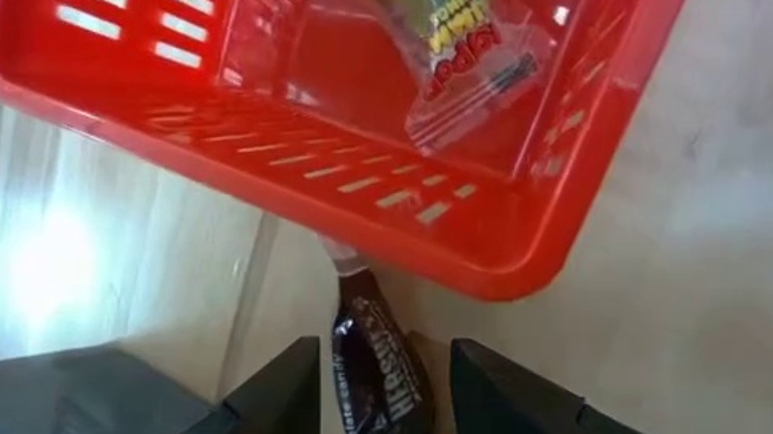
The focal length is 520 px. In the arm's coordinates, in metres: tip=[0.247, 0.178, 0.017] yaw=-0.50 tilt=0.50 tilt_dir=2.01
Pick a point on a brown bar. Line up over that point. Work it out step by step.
Brown bar: pixel (379, 409)
Going straight down, the gripper lands at: (410, 345)
Gap right in the image ≈ -0.006 m
Gap up in the image ≈ -0.015 m
Image right, in the arm's axes = (cos(yaw), sin(yaw)) = (cos(-0.50), sin(-0.50)) = (0.878, -0.479)
Image up, in the arm's axes = (-sin(yaw), cos(yaw)) = (0.479, 0.878)
Move = gap right * image right + gap up * image up = -0.006 * (0.878, -0.479) + (-0.015) * (0.479, 0.878) = (-0.012, -0.010) m
Target = tip + move = (0.247, 0.178) + (-0.012, -0.010) = (0.235, 0.168) m
Length of the move = sqrt((-0.012)^2 + (-0.010)^2) = 0.016 m
Lined up to begin with (within 0.02 m)? 0.016 < 0.02, so yes
